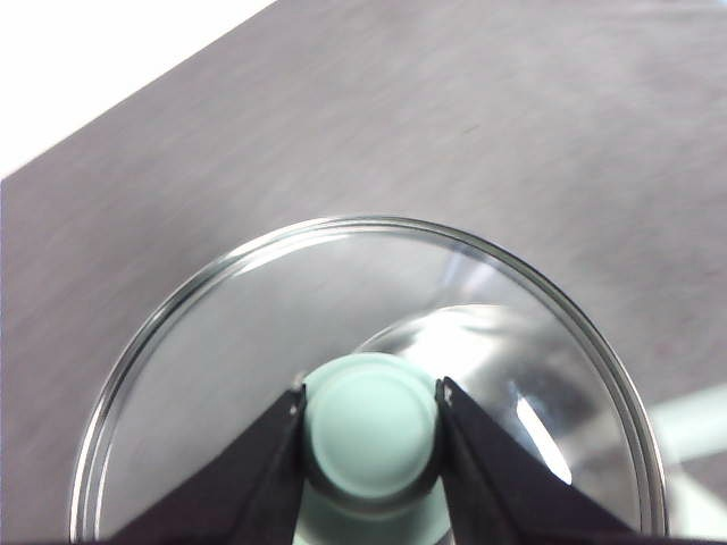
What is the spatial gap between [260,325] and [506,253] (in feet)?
0.873

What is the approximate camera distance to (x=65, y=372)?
1.252ft

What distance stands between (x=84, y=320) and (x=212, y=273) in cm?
29.9

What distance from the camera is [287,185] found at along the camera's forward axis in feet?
1.543

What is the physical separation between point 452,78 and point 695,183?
254mm

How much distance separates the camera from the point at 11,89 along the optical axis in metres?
0.425

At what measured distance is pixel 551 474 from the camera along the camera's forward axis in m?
0.079

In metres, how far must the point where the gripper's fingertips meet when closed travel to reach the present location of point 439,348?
0.071

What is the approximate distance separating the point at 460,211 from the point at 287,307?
0.175m

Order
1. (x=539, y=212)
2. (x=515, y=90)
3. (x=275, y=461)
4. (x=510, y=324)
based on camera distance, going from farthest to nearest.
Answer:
1. (x=515, y=90)
2. (x=539, y=212)
3. (x=510, y=324)
4. (x=275, y=461)

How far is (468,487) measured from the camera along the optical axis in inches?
3.43

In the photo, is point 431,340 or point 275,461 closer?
point 275,461

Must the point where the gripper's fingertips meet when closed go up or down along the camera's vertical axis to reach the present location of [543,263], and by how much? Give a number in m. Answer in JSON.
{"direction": "up", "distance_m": 0.037}

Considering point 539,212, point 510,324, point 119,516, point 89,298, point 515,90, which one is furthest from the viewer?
point 515,90

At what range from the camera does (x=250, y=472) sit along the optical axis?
0.269ft

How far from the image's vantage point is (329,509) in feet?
0.346

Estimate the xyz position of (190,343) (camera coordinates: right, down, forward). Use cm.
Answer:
(-13.4, 5.2, 38.2)

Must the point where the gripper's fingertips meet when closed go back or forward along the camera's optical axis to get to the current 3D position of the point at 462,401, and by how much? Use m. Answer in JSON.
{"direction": "back", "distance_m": 0.019}

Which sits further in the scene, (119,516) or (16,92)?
(16,92)

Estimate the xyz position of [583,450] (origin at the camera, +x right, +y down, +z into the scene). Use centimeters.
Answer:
(6.4, 5.4, 15.7)

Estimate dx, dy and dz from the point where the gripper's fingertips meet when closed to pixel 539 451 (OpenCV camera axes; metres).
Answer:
(0.053, 0.028, 0.044)

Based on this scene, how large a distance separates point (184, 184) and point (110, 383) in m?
0.352

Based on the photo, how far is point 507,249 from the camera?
44.1cm

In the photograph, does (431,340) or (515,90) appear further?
(515,90)

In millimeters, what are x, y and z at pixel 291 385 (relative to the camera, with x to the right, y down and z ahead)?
(-60, 83, 380)

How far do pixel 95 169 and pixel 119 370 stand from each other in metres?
0.394

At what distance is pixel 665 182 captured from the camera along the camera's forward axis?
1.565 feet
